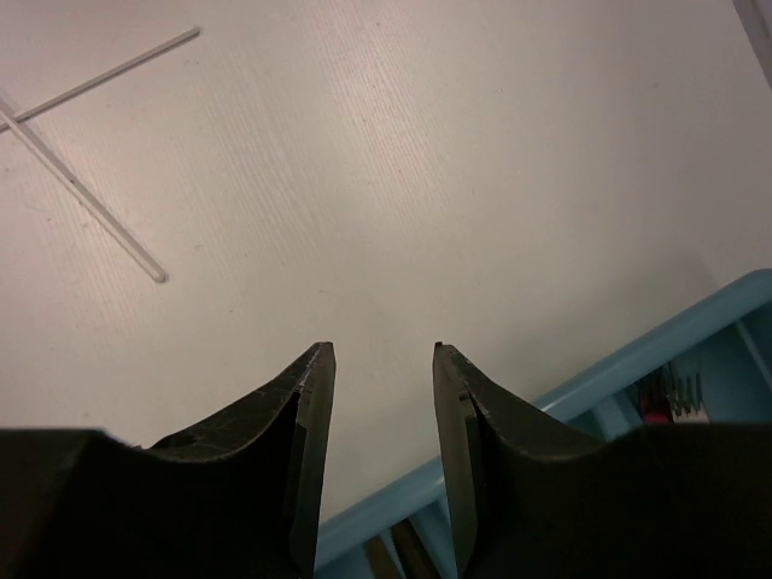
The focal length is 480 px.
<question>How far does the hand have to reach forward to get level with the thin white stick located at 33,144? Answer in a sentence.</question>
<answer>For the fingertips to be even with the thin white stick located at 33,144, the arm must advance 230 mm.</answer>
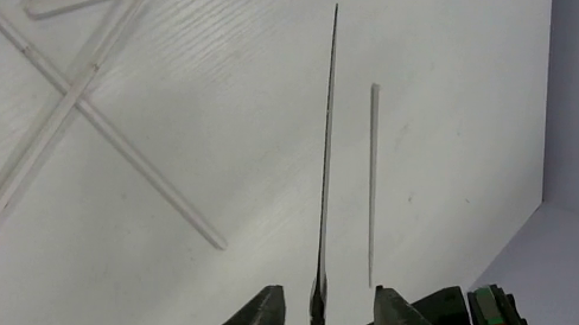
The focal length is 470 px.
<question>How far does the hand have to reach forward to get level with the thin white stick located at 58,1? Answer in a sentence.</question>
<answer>For the fingertips to be even with the thin white stick located at 58,1, the arm must advance 146 mm.</answer>
